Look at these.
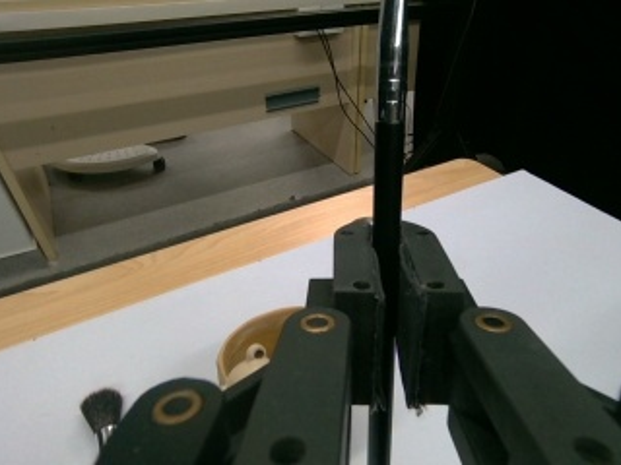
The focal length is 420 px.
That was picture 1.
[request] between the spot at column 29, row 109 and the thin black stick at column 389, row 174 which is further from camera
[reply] The spot at column 29, row 109.
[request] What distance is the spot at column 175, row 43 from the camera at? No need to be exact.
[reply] 3 feet.
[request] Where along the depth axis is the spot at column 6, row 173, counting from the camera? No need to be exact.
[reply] 4 feet.
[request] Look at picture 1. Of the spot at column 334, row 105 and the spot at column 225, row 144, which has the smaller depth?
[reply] The spot at column 334, row 105.
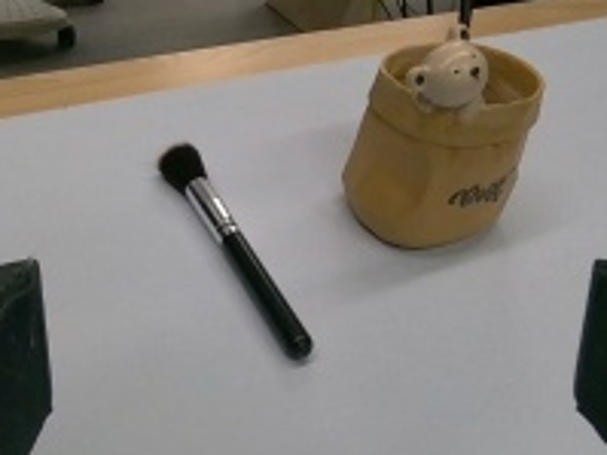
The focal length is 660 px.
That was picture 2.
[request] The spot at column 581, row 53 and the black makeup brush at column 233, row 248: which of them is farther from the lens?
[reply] The spot at column 581, row 53.
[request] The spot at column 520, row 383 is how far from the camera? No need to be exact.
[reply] 1 foot.
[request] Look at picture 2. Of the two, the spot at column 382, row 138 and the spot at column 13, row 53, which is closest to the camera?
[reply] The spot at column 382, row 138.
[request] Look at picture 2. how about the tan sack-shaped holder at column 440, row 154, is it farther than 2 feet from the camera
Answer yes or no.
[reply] No.
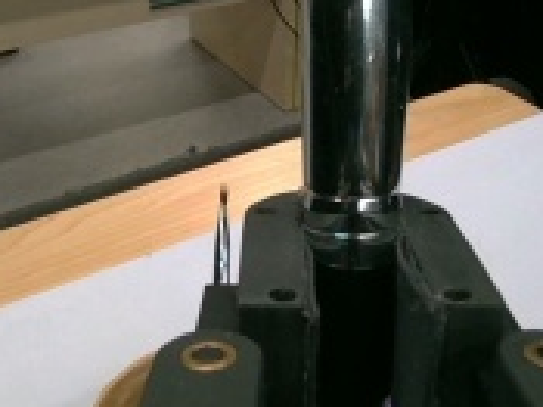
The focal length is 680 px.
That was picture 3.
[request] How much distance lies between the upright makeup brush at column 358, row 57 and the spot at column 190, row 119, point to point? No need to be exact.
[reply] 6 feet.
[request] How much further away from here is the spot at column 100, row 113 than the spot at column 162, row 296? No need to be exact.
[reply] 5 feet.
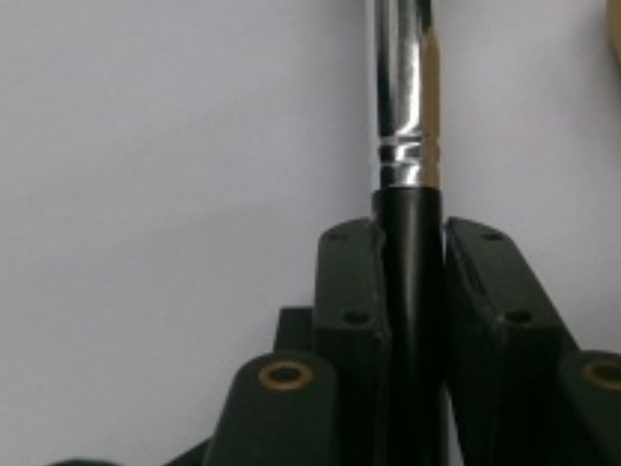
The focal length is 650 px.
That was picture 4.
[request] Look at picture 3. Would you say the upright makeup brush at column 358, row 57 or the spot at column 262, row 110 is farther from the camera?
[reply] The spot at column 262, row 110.
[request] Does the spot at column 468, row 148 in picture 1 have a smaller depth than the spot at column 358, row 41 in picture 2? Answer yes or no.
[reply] No.
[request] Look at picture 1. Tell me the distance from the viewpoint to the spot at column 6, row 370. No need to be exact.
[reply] 1 foot.
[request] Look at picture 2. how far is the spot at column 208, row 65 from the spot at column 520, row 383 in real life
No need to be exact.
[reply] 1 foot.
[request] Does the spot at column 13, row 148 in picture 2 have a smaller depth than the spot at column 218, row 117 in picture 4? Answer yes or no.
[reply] No.
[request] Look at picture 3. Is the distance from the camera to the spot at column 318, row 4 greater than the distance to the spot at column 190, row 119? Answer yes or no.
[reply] No.
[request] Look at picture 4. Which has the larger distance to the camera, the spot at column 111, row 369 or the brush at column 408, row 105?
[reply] The spot at column 111, row 369.
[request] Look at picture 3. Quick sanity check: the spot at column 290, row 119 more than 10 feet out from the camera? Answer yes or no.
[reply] No.
